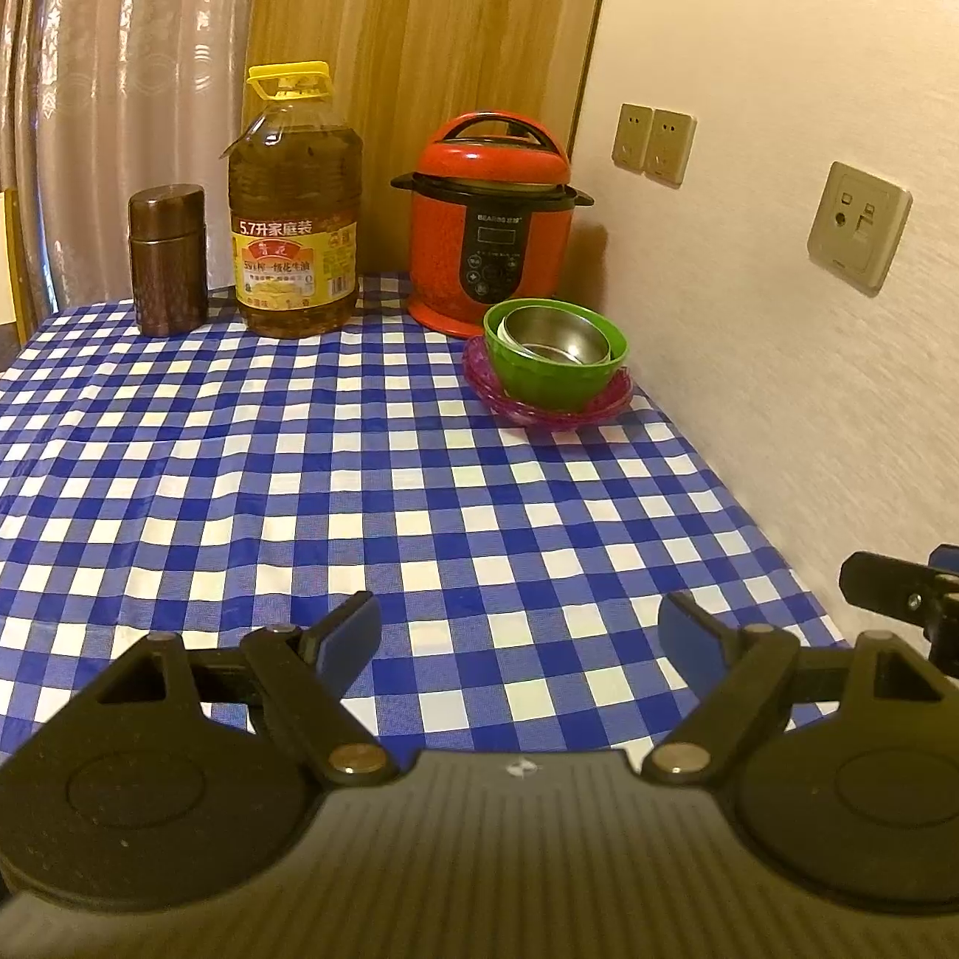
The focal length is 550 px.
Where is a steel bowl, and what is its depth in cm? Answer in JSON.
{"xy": [556, 334], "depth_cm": 60.0}
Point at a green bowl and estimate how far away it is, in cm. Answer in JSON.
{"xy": [548, 384], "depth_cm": 52.4}
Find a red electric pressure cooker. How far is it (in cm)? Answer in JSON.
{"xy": [490, 201], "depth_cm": 59.3}
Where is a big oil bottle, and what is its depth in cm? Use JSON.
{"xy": [294, 167], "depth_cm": 53.1}
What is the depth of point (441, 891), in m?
0.04
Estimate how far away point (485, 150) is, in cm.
58.5
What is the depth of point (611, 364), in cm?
51.6
